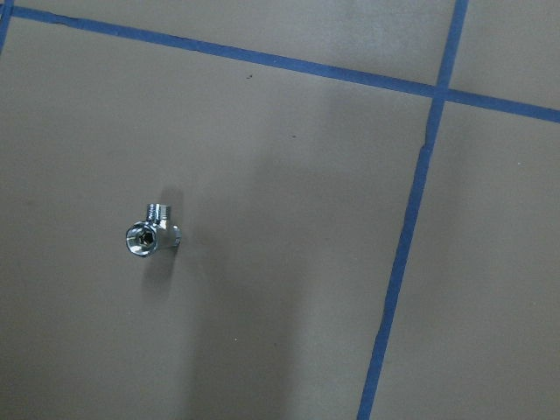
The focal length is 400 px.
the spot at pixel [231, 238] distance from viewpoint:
14 in
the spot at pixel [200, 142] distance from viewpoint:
14 in
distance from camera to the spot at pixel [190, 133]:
14 in
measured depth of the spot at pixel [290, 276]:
14 in
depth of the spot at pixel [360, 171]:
14 in
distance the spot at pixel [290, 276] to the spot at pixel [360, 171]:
4 in
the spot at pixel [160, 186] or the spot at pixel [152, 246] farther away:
The spot at pixel [160, 186]
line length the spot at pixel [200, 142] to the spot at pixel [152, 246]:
4 in
